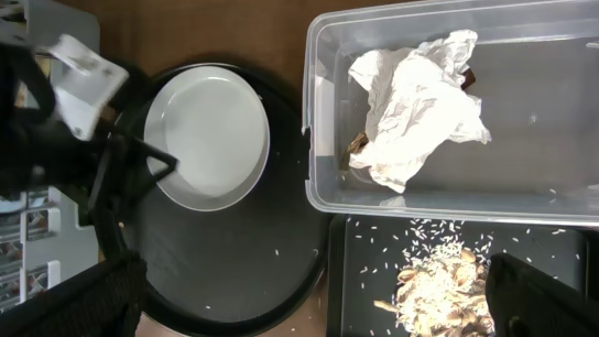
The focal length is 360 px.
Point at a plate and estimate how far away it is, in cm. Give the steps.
Pixel: (205, 119)
Edge pixels: (187, 70), (230, 205)
Size in the image = √((230 − 187)² + (205 − 70)²) = 142 px
Actual size ≈ 18.8 cm
Depth = focal length × actual size ÷ size in the image = 360 × 18.8 ÷ 142 = 47.7 cm
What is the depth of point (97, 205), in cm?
30.8
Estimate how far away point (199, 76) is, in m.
0.480
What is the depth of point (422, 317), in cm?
39.4
